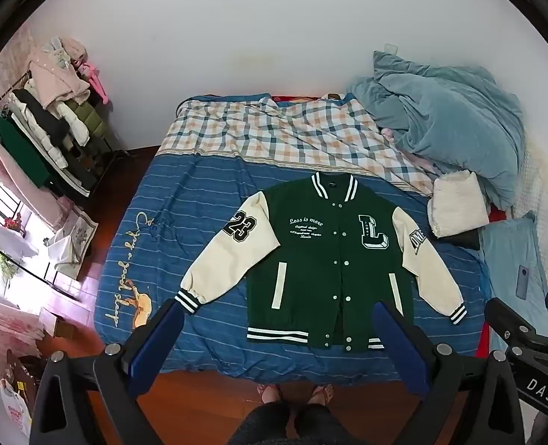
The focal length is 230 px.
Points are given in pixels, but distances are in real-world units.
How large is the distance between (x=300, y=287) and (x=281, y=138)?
71.0 cm

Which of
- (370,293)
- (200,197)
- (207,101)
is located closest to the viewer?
(370,293)

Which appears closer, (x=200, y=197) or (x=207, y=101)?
(x=200, y=197)

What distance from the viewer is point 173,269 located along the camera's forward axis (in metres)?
0.730

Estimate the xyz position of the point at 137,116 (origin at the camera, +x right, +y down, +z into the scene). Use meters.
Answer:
(-1.071, -0.845, 1.426)

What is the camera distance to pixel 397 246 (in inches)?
28.75

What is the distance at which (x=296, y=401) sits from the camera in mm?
828

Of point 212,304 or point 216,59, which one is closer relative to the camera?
point 212,304

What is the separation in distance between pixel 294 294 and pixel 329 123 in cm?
83.4

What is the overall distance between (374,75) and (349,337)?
1312 mm

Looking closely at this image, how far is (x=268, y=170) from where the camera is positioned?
37.90 inches

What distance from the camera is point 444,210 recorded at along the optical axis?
705 mm

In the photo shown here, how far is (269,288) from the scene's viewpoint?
676 millimetres

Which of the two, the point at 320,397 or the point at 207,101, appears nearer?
the point at 320,397

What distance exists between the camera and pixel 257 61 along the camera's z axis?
1.086 meters

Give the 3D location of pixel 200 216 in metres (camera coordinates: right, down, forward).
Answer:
(-0.280, -0.024, 0.847)

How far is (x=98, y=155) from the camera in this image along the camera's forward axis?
1.652m

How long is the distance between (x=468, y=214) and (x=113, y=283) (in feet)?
4.626

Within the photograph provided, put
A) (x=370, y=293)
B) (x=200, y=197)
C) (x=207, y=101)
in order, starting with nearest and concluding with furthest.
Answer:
(x=370, y=293), (x=200, y=197), (x=207, y=101)

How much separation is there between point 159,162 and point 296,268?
2.733 ft

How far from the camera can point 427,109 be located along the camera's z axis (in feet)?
2.331

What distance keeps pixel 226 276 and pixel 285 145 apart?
65.6 centimetres

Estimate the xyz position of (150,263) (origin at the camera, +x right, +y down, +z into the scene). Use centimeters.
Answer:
(-45.0, 14.4, 74.3)
